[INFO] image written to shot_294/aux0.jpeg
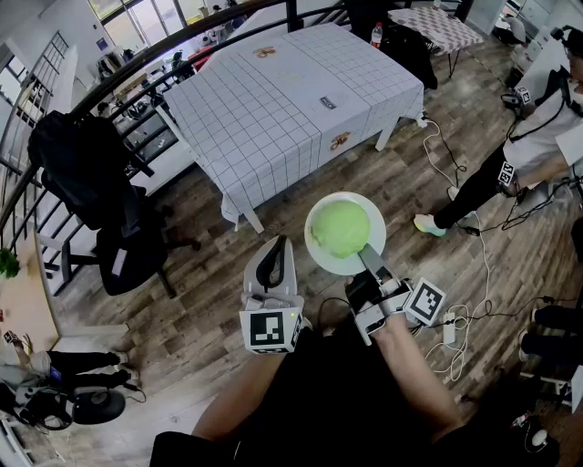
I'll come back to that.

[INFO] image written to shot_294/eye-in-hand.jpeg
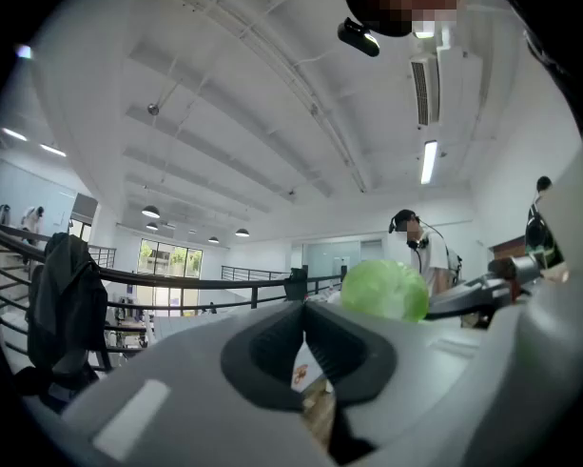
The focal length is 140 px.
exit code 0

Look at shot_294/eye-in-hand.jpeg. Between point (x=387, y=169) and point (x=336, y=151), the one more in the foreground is point (x=336, y=151).
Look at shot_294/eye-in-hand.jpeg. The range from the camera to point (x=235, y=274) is six hundred thirty-five centimetres.
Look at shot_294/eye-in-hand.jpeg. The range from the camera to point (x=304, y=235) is four hundred ninety-two centimetres.
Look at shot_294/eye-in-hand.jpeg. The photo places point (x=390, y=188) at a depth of three hundred sixty-four centimetres.
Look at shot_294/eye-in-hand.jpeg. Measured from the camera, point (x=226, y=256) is seven hundred nine centimetres away.
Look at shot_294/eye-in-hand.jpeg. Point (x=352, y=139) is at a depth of two hundred forty-nine centimetres.
